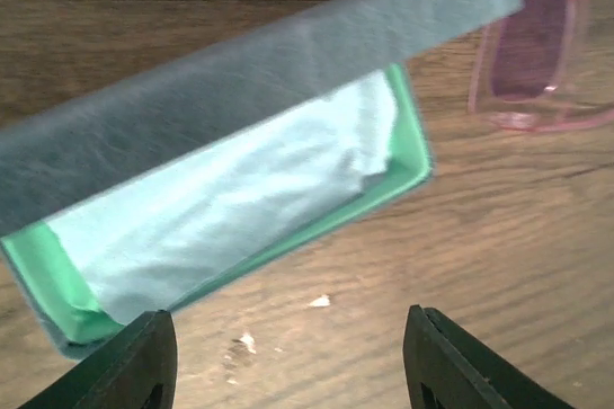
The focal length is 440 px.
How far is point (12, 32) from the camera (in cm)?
14.8
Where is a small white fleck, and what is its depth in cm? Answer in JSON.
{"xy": [322, 302], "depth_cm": 20.0}
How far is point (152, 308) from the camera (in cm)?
16.0
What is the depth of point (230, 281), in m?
0.166
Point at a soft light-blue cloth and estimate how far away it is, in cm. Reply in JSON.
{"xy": [167, 231], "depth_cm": 16.8}
